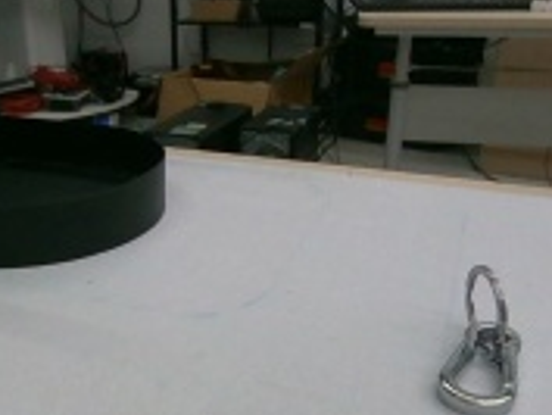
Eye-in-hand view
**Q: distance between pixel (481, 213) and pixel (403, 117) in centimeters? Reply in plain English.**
The 3D distance between pixel (481, 213) and pixel (403, 117) comes to 143.8 centimeters.

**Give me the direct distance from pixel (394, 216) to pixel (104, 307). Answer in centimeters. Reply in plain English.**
The estimated distance from pixel (104, 307) to pixel (394, 216) is 17.4 centimeters.

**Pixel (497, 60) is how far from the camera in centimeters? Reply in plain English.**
The estimated depth of pixel (497, 60) from the camera is 227.8 centimeters.

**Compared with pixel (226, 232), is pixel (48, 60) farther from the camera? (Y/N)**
Y

